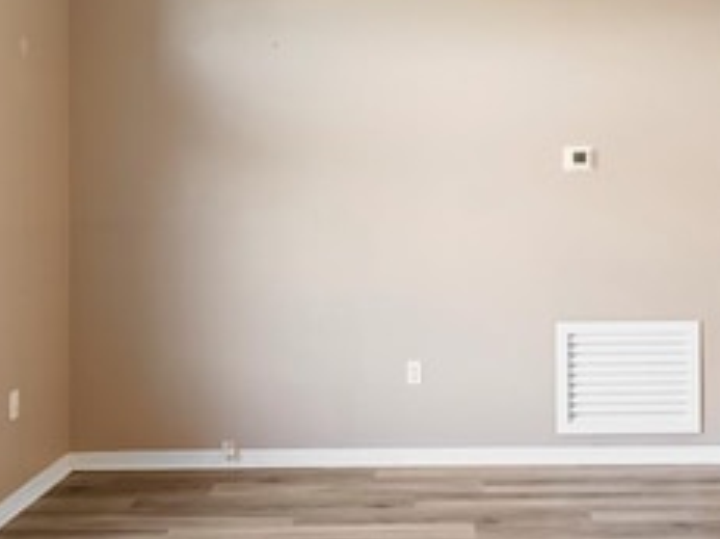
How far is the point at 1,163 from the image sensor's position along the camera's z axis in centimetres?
373

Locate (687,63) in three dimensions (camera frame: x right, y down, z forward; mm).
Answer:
(1533, -961, 4071)

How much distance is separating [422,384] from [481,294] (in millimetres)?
502

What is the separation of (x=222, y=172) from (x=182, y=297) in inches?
23.7

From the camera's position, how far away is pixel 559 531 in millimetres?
3436

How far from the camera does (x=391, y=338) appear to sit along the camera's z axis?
4.28 meters

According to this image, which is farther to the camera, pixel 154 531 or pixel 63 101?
pixel 63 101

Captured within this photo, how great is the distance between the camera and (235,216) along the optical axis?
4.29m

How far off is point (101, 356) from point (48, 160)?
0.92 m

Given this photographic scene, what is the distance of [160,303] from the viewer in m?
4.34

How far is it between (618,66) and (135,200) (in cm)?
231

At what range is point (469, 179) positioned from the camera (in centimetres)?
419

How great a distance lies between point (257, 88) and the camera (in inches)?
167

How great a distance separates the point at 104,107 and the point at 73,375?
1.23 metres

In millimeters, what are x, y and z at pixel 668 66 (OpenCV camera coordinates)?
(1445, -946, 4078)

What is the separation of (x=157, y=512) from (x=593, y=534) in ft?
5.66

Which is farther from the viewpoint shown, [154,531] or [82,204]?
[82,204]

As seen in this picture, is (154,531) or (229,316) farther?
(229,316)

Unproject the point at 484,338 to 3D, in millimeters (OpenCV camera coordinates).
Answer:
(596, 314, 4238)

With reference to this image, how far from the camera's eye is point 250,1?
4.22 m

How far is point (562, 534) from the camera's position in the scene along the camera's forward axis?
3406 mm
